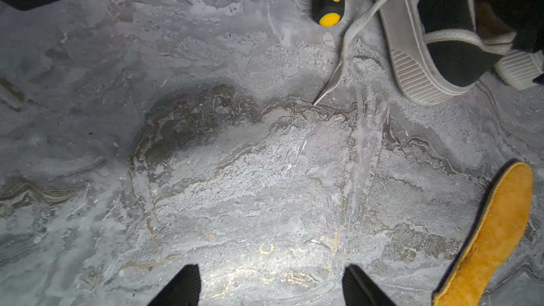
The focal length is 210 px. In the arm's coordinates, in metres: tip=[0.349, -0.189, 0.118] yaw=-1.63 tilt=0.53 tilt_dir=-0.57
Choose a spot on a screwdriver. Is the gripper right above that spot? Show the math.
Screwdriver: pixel (328, 15)
Going straight down, the gripper lands at: (241, 216)
Offset right in the image ≈ 0.076 m
Offset up in the image ≈ 0.171 m
Image right, in the arm's axes = (cos(yaw), sin(yaw)) = (cos(-1.63), sin(-1.63)) = (-0.059, -0.998)
Image up, in the arm's axes = (-sin(yaw), cos(yaw)) = (0.998, -0.059)
Move = offset right * image right + offset up * image up = 0.076 * (-0.059, -0.998) + 0.171 * (0.998, -0.059) = (0.166, -0.086) m
New position = tip + move = (0.349, -0.189) + (0.166, -0.086) = (0.515, -0.275) m
Distance to move = sqrt(0.166^2 + (-0.086)^2) = 0.187 m
Lined up (within 0.02 m)? 0.187 >= 0.02, so no
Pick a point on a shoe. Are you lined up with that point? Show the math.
Shoe: pixel (440, 54)
Going straight down, the gripper lands at: (241, 216)
Offset right in the image ≈ 0.187 m
Offset up in the image ≈ 0.143 m
Image right, in the arm's axes = (cos(yaw), sin(yaw)) = (cos(-1.63), sin(-1.63)) = (-0.059, -0.998)
Image up, in the arm's axes = (-sin(yaw), cos(yaw)) = (0.998, -0.059)
Move = offset right * image right + offset up * image up = 0.187 * (-0.059, -0.998) + 0.143 * (0.998, -0.059) = (0.132, -0.195) m
New position = tip + move = (0.349, -0.189) + (0.132, -0.195) = (0.481, -0.384) m
Distance to move = sqrt(0.132^2 + (-0.195)^2) = 0.235 m
Lined up (within 0.02 m)? 0.235 >= 0.02, so no
